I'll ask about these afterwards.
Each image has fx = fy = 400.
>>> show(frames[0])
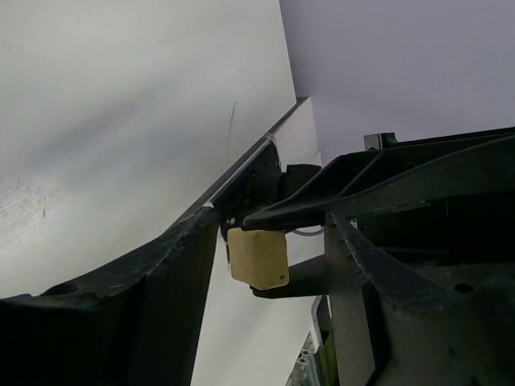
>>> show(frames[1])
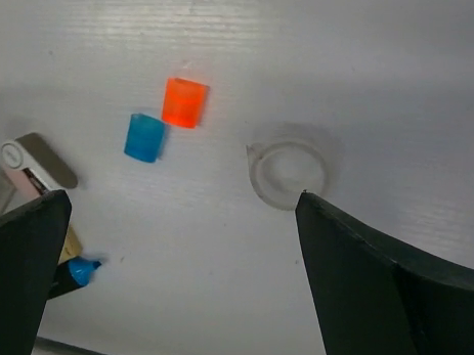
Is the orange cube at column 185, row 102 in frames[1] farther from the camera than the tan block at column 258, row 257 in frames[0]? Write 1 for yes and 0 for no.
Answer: 1
